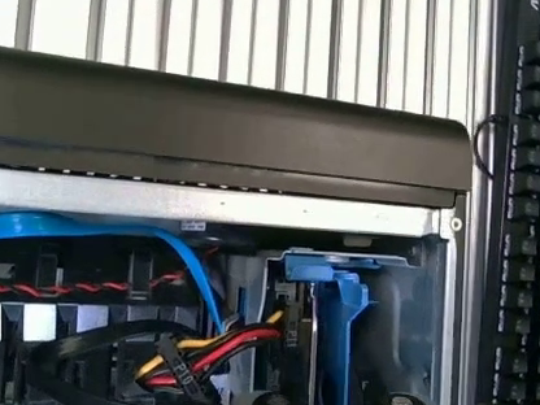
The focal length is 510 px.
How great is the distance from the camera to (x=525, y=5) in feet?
1.33

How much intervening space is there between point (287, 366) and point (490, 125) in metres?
0.31

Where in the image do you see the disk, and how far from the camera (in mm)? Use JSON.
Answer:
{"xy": [340, 400], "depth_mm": 216}

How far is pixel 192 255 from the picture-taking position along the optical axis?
0.707 ft

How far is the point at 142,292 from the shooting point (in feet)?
0.71

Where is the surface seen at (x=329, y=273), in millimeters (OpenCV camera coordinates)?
(21, 26, 184)

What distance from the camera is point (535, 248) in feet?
1.22

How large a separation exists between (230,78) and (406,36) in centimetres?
14.7

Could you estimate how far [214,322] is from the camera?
0.23 m

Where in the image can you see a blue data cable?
(196, 271)

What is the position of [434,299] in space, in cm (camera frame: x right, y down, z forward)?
(6.6, 3.9, 20.1)

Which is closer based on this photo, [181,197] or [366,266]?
[181,197]

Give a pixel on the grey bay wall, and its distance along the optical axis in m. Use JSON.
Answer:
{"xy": [406, 334], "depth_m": 0.222}

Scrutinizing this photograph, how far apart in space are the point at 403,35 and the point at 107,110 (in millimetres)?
302

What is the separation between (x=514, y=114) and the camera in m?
0.39

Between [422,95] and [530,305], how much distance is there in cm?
17.9

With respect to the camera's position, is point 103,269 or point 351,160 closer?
point 351,160

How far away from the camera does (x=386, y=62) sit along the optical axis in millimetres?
393

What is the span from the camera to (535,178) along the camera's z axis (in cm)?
37.5

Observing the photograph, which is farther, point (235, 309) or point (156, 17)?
point (156, 17)
